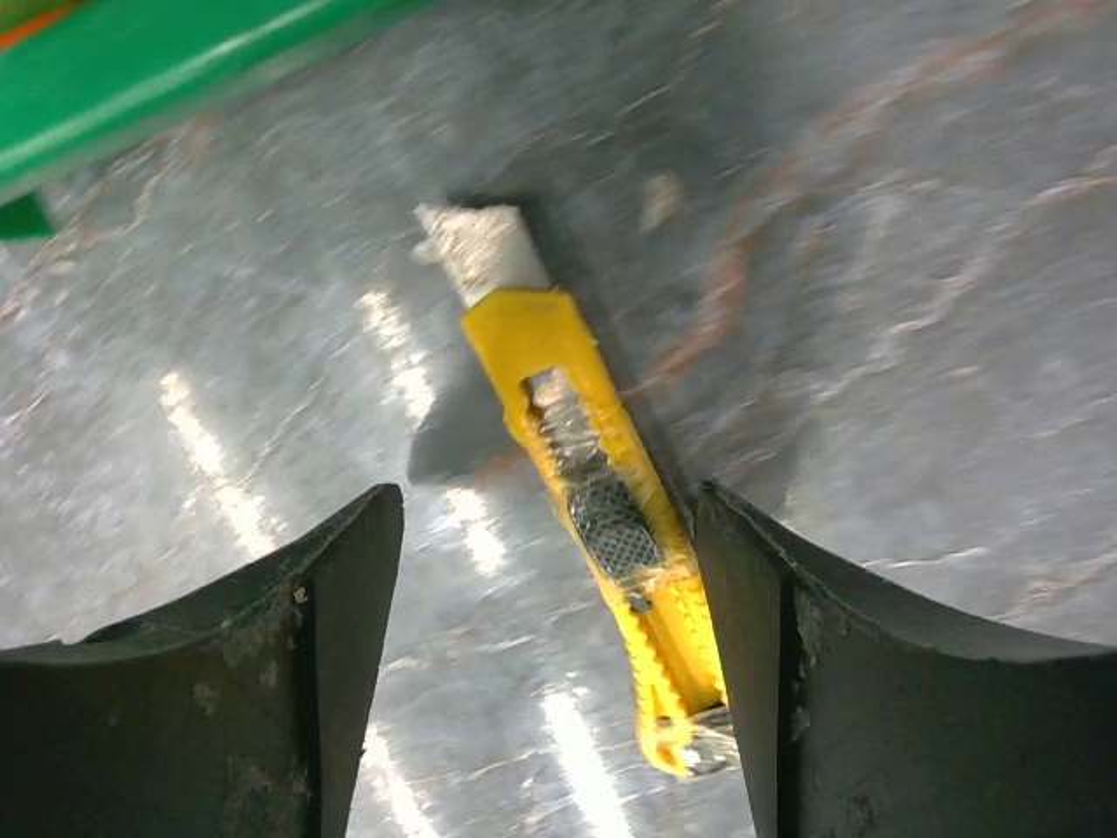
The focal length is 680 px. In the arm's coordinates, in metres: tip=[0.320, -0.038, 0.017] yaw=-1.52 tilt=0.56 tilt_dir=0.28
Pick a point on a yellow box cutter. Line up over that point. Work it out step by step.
Yellow box cutter: pixel (529, 336)
Spot straight below the gripper: (545, 502)
Offset right in the image ≈ -0.002 m
Offset up in the image ≈ 0.037 m
Image right, in the arm's axes = (cos(yaw), sin(yaw)) = (cos(-1.52), sin(-1.52)) = (0.051, -0.999)
Image up, in the arm's axes = (-sin(yaw), cos(yaw)) = (0.999, 0.051)
Move = offset right * image right + offset up * image up = -0.002 * (0.051, -0.999) + 0.037 * (0.999, 0.051) = (0.037, 0.004) m
Target = tip + move = (0.320, -0.038) + (0.037, 0.004) = (0.357, -0.034) m
Length of the move = sqrt(0.037^2 + 0.004^2) = 0.037 m
Lined up before moving (within 0.02 m)? 0.037 >= 0.02, so no
